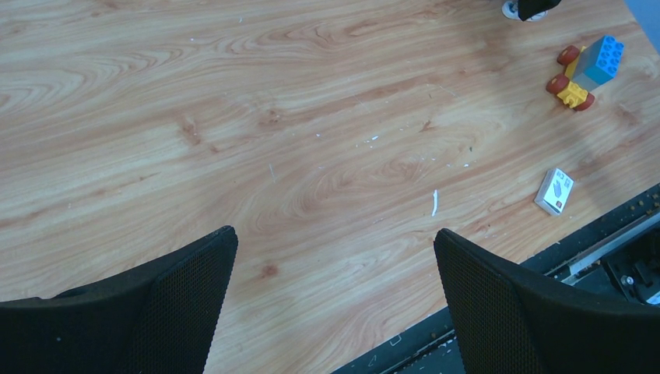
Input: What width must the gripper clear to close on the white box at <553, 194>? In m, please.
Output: About 0.036 metres.
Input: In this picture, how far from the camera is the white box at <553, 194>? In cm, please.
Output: About 43.1 centimetres.
